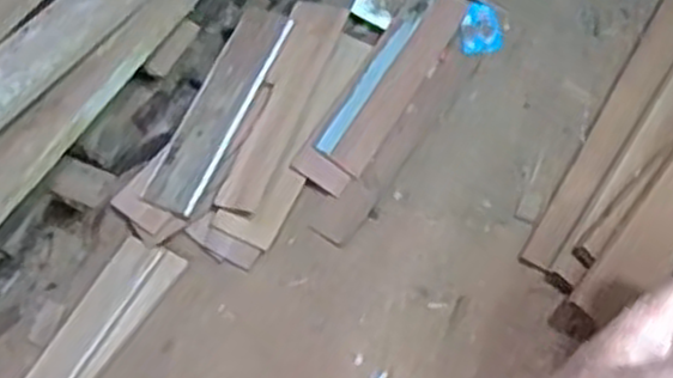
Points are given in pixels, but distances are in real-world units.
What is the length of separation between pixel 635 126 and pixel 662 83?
116 mm

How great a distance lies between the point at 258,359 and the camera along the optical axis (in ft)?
5.171

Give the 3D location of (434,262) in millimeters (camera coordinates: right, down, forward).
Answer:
(171, 128, 1598)

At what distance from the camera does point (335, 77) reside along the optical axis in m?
1.741

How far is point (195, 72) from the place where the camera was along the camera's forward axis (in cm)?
177.6

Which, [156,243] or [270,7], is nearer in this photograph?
[156,243]

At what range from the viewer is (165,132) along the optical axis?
1.746 meters

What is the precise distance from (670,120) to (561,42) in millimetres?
293

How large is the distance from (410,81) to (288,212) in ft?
1.147

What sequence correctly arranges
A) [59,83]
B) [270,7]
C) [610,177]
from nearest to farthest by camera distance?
1. [59,83]
2. [610,177]
3. [270,7]

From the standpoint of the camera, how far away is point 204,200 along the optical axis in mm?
1677

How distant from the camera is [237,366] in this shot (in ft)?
5.179

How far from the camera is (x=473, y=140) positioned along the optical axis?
5.541ft

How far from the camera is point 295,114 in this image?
5.602ft

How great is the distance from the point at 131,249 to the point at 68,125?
1.042 ft

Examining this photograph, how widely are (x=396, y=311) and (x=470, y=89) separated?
18.70 inches

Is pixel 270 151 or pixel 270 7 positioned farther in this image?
pixel 270 7

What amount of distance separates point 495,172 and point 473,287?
224mm

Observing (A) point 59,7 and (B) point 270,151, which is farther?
(B) point 270,151

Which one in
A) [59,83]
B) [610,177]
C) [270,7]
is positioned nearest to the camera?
[59,83]

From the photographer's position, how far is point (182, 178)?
168.9 cm

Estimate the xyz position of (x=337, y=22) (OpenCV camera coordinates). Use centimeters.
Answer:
(0.2, -33.0, 180.3)

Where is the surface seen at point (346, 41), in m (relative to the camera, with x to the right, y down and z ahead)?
(0.021, -0.289, 1.786)
